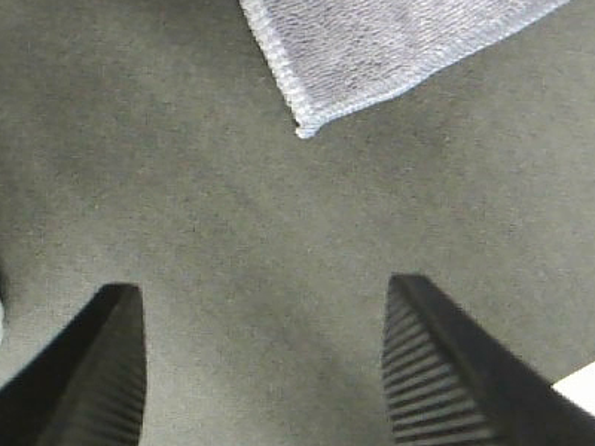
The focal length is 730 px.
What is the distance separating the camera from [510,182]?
25.6 centimetres

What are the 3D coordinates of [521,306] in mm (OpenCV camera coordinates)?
(83, 31, 285)

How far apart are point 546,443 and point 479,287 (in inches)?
8.20

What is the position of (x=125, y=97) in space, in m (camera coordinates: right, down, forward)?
(-0.056, -0.041, 0.236)

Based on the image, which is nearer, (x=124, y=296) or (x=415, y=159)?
(x=124, y=296)

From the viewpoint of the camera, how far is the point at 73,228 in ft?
0.866

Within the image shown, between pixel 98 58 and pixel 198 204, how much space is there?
0.204 ft

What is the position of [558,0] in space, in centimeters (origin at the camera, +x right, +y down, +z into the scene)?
(7.8, -6.7, 22.0)

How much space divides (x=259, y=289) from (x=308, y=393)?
0.055 metres

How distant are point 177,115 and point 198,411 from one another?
13.4 centimetres

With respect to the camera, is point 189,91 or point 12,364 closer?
point 189,91

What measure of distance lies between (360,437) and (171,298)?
0.103m

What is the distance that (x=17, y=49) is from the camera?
0.743 feet

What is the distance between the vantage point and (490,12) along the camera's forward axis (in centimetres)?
22.1

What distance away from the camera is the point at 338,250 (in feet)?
0.887

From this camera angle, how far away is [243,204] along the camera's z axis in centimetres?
25.9

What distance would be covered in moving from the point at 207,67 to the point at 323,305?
104mm

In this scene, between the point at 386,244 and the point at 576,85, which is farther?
the point at 386,244

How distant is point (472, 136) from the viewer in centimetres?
24.6

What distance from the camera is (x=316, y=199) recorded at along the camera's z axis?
25.9cm

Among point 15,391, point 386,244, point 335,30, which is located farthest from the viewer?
point 386,244

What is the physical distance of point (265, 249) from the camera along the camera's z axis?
270 mm

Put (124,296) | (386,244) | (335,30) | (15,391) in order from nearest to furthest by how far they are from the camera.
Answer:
(15,391)
(124,296)
(335,30)
(386,244)
